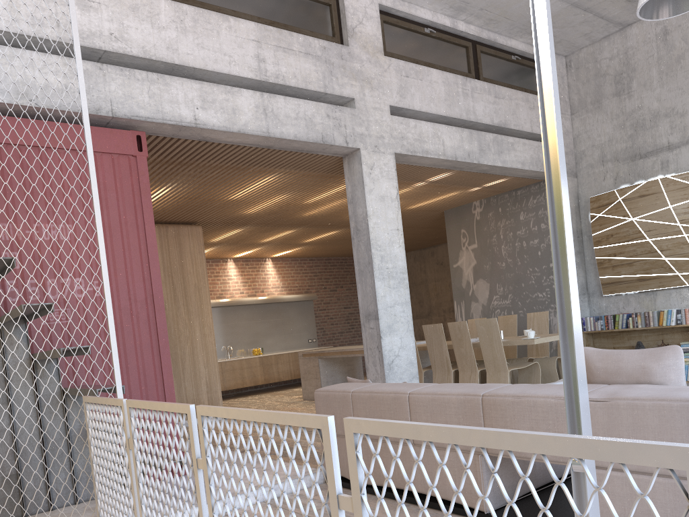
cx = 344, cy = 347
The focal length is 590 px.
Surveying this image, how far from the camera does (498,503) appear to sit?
11.8ft

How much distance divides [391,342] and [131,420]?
4100 millimetres

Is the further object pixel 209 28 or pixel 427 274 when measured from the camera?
pixel 427 274

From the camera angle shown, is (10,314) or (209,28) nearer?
(10,314)

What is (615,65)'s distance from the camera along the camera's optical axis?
8689 millimetres

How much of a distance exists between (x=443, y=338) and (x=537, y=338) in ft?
4.08

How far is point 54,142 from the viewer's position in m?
4.80

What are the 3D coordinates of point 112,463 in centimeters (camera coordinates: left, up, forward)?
(136, -68, 344)

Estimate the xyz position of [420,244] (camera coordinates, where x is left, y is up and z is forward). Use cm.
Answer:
(-202, 272, 1564)

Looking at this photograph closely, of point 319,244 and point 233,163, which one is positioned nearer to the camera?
point 233,163

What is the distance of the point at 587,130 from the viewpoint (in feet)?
29.9

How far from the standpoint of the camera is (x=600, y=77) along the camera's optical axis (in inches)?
349

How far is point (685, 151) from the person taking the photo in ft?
26.5

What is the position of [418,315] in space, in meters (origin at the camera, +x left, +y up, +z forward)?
(-2.12, 0.92, 16.98)

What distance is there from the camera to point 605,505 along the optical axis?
2907 mm

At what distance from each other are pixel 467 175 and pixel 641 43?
10.0 feet

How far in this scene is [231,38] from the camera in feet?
18.8

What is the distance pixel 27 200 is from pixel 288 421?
3948 millimetres

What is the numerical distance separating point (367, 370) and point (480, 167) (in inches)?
133

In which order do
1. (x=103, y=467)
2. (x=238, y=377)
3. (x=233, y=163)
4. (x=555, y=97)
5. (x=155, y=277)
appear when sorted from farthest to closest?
(x=238, y=377)
(x=233, y=163)
(x=155, y=277)
(x=103, y=467)
(x=555, y=97)

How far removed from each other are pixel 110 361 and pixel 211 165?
279 centimetres

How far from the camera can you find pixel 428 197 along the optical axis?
9.79m

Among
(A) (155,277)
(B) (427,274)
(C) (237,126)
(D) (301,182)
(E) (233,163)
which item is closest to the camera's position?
(A) (155,277)
